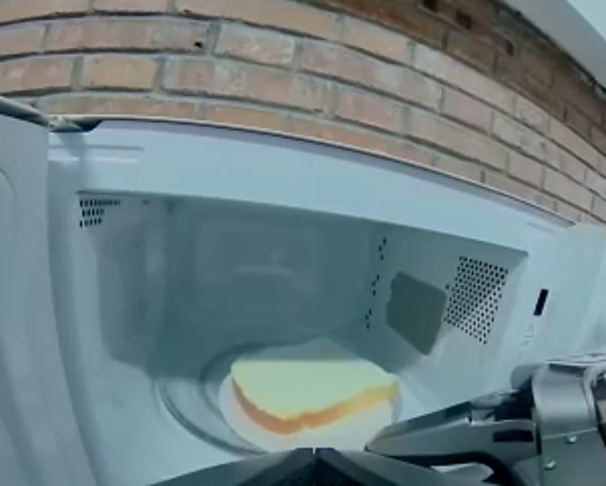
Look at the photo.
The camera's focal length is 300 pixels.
camera range to the plate seen at x=195, y=400 - 0.244m.
depth reading for the spot at pixel x=486, y=171 - 0.519m.
camera depth of the spot at pixel x=454, y=324 - 0.259m.
